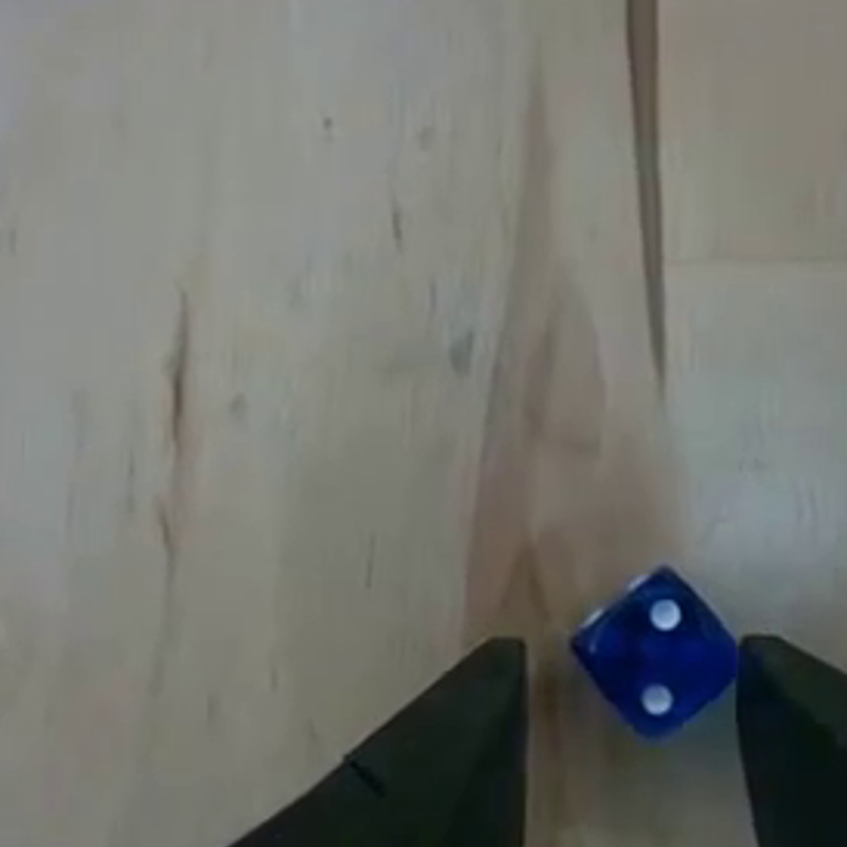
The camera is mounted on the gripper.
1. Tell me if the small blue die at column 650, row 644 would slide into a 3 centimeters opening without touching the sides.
Yes
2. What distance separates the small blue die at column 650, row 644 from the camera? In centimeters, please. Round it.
11
